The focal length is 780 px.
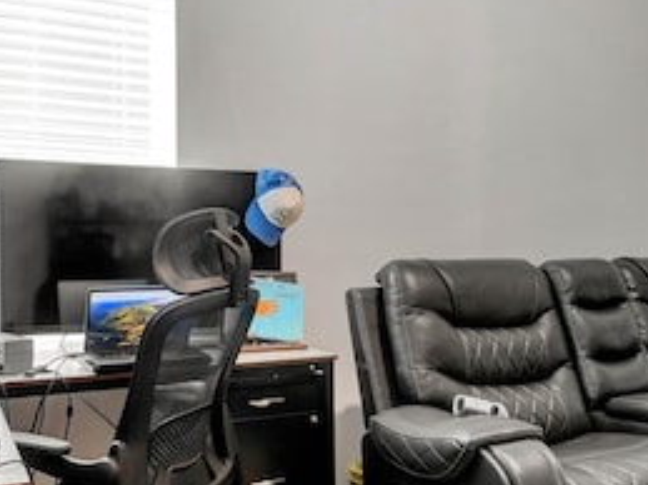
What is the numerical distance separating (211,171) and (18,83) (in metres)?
0.72

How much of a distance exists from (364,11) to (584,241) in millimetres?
1545

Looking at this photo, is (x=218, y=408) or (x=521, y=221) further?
(x=521, y=221)

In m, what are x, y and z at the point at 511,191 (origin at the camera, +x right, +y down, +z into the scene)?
(0.87, -0.24, 3.55)

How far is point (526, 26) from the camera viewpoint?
11.7 feet

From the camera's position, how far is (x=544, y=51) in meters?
3.63

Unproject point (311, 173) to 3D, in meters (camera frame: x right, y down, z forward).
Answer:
(-0.04, -0.27, 3.11)

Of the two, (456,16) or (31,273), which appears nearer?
(31,273)

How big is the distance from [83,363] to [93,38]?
3.86 feet

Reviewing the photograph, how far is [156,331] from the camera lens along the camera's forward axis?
1583 mm

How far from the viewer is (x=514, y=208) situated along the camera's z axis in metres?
3.56

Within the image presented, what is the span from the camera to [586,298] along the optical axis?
2892 millimetres

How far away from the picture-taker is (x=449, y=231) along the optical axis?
3.41 m

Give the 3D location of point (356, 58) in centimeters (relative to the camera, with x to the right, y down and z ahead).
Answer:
(14, -75, 320)

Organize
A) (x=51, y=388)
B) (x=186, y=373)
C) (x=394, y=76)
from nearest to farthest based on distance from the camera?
(x=186, y=373) → (x=51, y=388) → (x=394, y=76)

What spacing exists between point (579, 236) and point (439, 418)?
181 centimetres

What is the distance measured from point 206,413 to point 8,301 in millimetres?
823

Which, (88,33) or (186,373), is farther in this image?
(88,33)

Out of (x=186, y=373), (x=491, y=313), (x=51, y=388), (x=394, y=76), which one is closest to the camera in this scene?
(x=186, y=373)

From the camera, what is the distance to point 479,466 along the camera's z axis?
199cm

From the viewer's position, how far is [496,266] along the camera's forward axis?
2798 mm

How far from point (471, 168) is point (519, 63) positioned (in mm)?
566

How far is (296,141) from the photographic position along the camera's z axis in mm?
3085
